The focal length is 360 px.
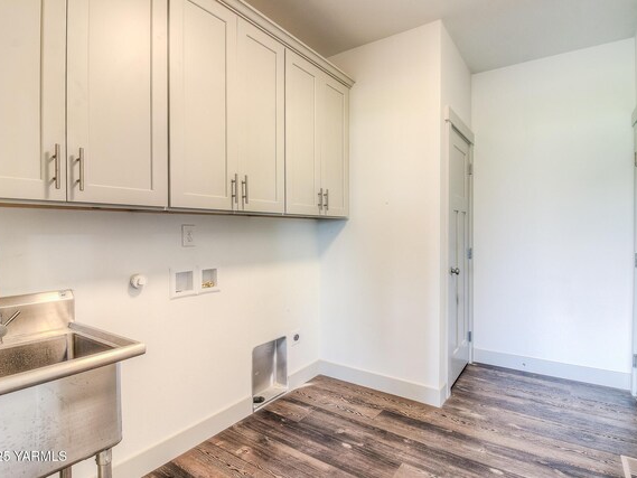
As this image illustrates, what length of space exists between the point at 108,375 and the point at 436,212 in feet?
6.96

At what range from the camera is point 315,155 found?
2.57 metres

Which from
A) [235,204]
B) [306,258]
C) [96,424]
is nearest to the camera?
[96,424]

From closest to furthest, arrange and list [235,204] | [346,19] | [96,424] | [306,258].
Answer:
[96,424], [235,204], [346,19], [306,258]

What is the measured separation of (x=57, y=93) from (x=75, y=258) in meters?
0.71

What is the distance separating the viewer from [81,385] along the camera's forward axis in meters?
1.18

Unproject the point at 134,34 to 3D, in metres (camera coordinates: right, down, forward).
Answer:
(-0.75, -0.84, 1.51)

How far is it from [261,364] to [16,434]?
175 cm

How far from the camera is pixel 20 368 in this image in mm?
1398

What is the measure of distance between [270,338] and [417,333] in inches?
42.5

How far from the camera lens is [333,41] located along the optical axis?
285cm

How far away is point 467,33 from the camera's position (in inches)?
106

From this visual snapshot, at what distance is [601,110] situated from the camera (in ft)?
9.31

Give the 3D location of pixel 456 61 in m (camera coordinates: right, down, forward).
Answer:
(1.11, -1.44, 2.90)

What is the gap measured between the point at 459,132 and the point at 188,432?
284 centimetres

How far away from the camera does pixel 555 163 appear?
301cm

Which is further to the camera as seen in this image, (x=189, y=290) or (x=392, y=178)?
(x=392, y=178)

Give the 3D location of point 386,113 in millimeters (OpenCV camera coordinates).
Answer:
(525, -960, 2764)

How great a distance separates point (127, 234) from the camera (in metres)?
1.83

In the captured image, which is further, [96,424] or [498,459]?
[498,459]

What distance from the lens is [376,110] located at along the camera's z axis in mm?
2818

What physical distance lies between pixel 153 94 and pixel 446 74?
205cm

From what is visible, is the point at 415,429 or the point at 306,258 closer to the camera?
the point at 415,429
